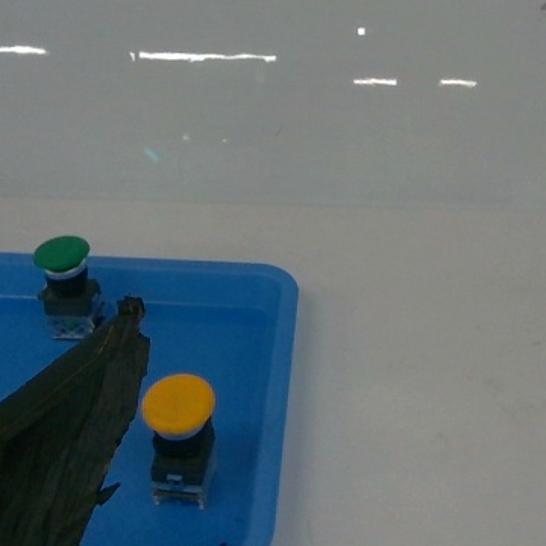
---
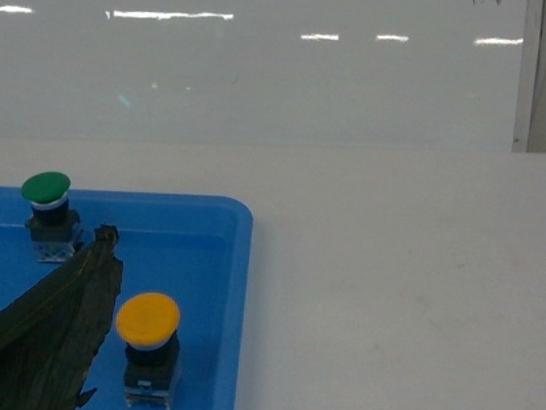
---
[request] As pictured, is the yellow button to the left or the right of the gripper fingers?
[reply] Left
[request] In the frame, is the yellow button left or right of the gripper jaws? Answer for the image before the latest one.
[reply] Left
